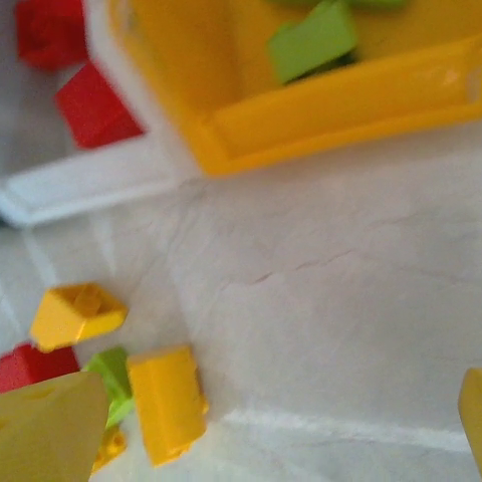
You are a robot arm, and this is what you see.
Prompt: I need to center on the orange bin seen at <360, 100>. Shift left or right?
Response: right

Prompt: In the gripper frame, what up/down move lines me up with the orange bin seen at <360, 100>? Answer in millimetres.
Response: up: 57 millimetres

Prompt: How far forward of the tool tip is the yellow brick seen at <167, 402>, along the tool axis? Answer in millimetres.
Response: 63 millimetres

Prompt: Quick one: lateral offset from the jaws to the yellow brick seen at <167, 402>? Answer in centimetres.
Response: left: 5.2 centimetres

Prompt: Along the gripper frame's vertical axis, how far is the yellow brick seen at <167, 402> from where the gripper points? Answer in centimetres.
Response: down: 7.4 centimetres

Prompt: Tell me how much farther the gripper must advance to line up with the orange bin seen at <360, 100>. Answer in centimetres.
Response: 7.4 centimetres

